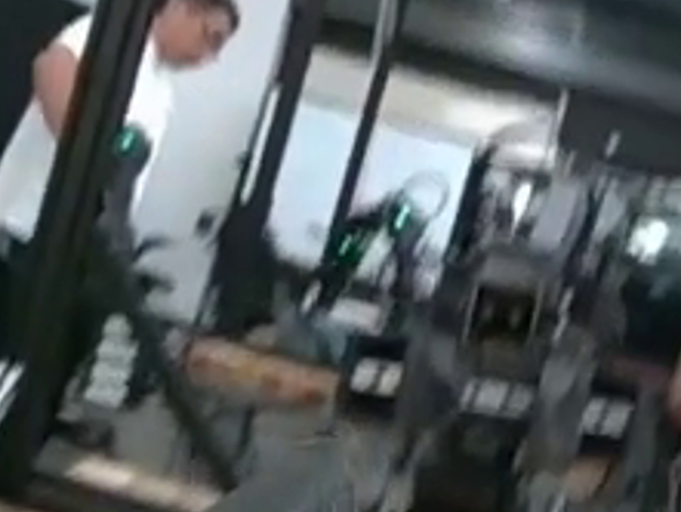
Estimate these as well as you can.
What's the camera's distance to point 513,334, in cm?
Somewhere near 62.2 cm.
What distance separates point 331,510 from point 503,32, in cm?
They're about 426.0 cm apart.
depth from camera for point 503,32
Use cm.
About 418.8 cm from the camera.
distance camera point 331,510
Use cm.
It's roughly 9.1 cm from the lens.
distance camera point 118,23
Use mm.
Point 118,23 sits about 816 mm away.
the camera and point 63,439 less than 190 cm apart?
yes
